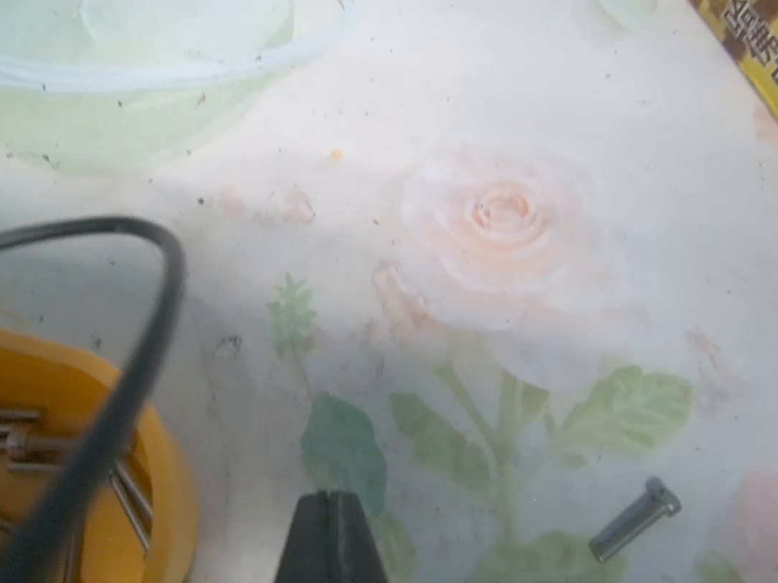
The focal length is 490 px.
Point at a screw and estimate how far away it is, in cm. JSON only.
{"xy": [659, 503], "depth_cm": 18.3}
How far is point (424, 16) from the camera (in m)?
0.300
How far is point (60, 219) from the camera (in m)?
0.251
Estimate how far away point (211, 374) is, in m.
0.212
